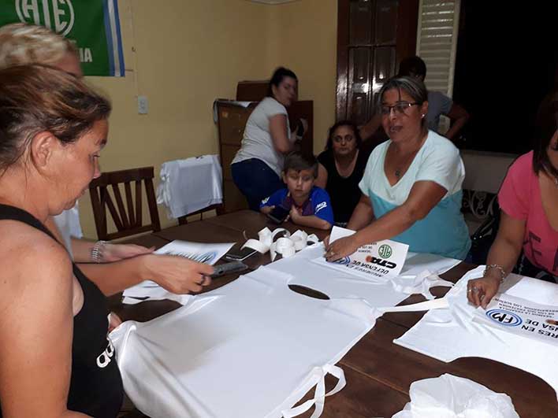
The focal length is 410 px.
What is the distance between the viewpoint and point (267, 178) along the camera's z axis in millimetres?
2969

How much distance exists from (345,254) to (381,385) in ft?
1.99

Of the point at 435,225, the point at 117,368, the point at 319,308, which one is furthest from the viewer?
the point at 435,225

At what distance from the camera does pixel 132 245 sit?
4.35ft

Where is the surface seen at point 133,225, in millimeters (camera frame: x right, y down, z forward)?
(-790, 90, 2241)

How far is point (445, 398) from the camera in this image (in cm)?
74

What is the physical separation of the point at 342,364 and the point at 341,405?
117 mm

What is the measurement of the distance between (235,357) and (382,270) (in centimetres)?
61

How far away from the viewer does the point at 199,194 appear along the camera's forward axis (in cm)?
350

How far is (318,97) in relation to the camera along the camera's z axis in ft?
13.7

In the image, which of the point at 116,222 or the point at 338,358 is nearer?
the point at 338,358

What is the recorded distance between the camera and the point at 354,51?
11.1 feet

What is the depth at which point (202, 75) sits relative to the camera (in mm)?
3835

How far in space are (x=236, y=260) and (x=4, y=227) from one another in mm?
910

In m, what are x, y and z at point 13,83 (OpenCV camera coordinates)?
(-0.38, -0.18, 0.58)

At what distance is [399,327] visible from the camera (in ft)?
3.28

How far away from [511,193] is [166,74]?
3.04 meters

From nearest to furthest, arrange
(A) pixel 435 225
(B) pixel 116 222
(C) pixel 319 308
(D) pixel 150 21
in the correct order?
(C) pixel 319 308
(A) pixel 435 225
(B) pixel 116 222
(D) pixel 150 21

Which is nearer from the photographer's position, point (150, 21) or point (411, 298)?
point (411, 298)

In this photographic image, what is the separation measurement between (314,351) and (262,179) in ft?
7.02

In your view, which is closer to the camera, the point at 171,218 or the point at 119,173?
the point at 119,173

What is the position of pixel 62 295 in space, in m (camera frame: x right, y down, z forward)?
(-0.28, 0.11, 0.54)

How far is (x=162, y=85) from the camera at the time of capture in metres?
3.56
